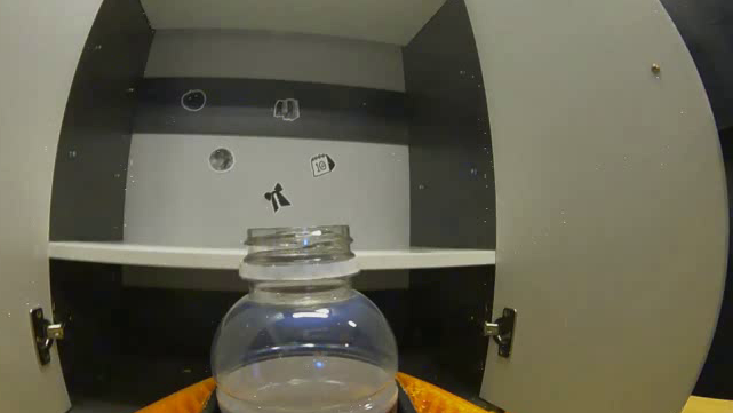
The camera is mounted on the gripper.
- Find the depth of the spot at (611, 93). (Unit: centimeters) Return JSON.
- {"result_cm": 23.8}
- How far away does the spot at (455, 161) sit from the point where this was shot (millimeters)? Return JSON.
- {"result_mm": 504}
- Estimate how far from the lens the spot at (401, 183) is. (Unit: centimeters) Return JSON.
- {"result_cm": 65.8}
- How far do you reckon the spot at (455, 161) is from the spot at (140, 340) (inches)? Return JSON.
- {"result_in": 22.7}
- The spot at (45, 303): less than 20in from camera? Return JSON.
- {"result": true}
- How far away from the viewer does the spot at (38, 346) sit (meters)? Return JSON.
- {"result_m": 0.191}
